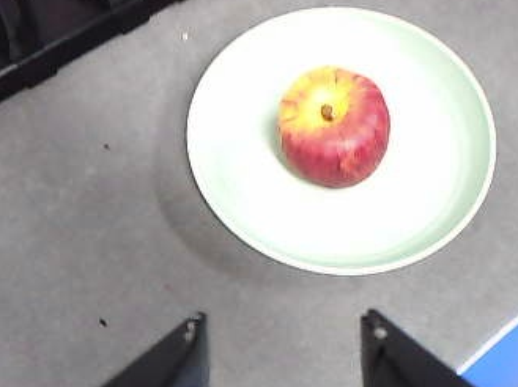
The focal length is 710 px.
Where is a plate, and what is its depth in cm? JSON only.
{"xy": [391, 221], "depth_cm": 45.6}
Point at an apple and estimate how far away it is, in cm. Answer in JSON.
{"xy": [331, 112], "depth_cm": 42.2}
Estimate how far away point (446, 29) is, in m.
0.529
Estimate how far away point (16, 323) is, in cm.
43.1
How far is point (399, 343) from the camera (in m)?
0.113
